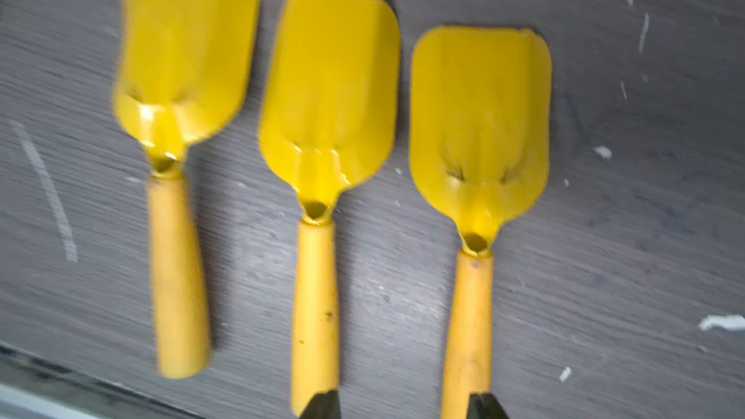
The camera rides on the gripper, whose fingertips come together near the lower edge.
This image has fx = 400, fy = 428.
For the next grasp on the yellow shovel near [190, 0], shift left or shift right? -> Left
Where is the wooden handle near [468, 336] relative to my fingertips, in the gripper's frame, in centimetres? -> Right: 2.4 cm, then down: 5.4 cm, then forward: 7.4 cm
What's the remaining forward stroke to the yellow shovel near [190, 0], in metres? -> ~0.142 m
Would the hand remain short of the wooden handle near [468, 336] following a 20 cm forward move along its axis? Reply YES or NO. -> NO
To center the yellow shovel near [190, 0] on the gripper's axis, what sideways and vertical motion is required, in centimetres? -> Left: 10.9 cm, then up: 7.7 cm
